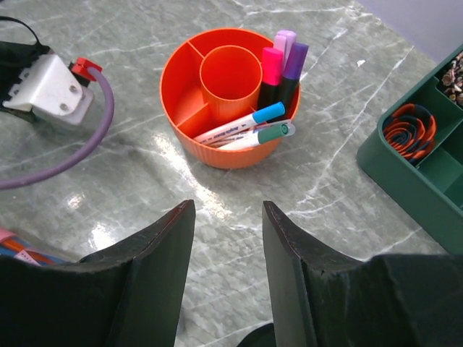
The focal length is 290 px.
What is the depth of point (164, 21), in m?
0.449
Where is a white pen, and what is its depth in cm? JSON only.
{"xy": [275, 110], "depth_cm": 27.4}
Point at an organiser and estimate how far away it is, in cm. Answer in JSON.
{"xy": [206, 93], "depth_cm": 27.7}
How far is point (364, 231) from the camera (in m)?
0.349
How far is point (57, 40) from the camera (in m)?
0.434
